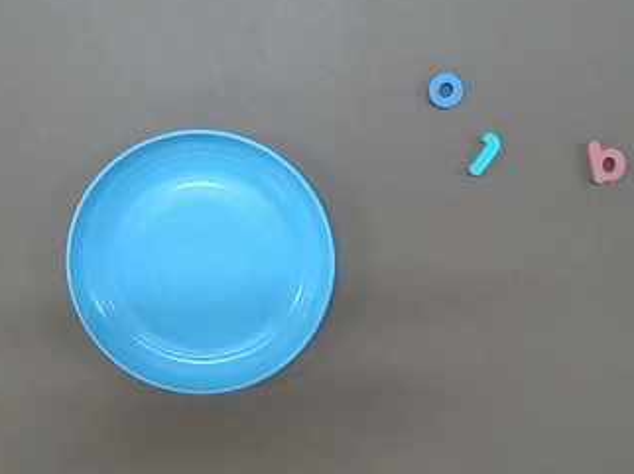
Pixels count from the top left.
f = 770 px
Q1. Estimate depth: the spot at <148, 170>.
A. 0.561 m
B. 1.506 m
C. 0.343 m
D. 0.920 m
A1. A

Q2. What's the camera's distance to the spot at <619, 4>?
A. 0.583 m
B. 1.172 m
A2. A

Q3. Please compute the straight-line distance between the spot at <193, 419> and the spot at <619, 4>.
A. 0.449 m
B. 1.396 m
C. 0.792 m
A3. A

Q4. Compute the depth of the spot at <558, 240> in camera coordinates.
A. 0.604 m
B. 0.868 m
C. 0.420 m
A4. A

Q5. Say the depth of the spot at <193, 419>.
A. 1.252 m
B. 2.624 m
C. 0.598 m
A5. C

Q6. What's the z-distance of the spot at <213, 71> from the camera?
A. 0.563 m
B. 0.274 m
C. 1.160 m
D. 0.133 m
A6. A

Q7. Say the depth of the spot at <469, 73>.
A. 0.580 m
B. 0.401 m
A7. A

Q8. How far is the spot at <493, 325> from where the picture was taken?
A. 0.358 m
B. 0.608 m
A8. B

